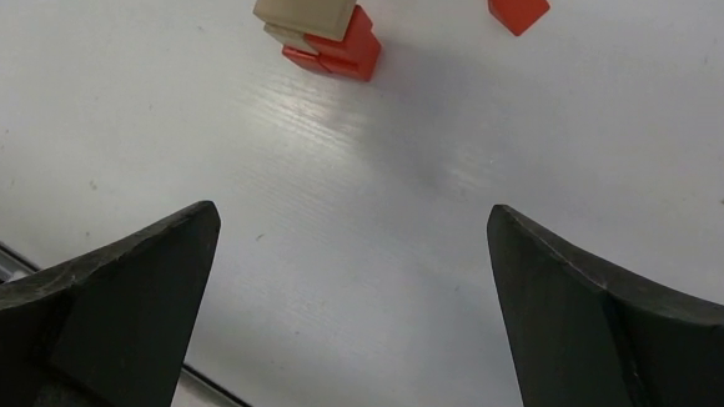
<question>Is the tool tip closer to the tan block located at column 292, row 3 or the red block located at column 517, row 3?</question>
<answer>the tan block</answer>
